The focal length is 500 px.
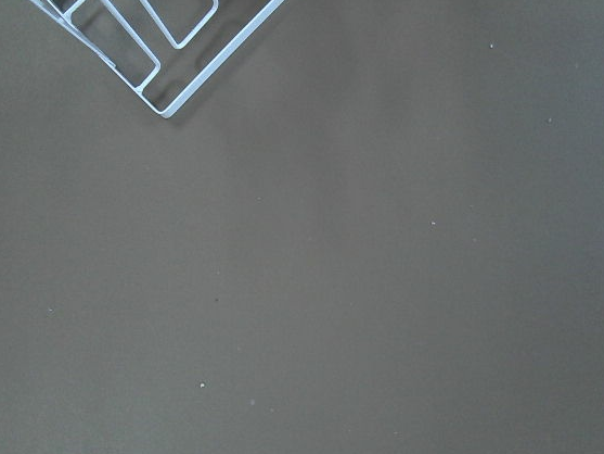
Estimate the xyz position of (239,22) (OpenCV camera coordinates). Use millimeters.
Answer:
(-46, -149, 363)

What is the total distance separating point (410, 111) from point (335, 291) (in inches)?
5.45

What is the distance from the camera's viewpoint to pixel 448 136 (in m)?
0.357

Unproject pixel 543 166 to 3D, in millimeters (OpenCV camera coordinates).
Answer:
(169, -42, 355)

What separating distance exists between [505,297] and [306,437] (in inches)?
6.72

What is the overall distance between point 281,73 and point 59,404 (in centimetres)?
28.9

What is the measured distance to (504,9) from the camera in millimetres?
357

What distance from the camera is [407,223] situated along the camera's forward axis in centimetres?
35.8

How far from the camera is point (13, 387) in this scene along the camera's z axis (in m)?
0.366

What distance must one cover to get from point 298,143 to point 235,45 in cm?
8.6

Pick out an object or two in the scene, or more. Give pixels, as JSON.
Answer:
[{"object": "white wire rack", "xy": [164, 57]}]

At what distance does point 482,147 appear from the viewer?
14.04 inches

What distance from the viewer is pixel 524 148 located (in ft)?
1.167

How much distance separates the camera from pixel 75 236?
366 millimetres

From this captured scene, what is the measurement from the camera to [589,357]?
0.353m
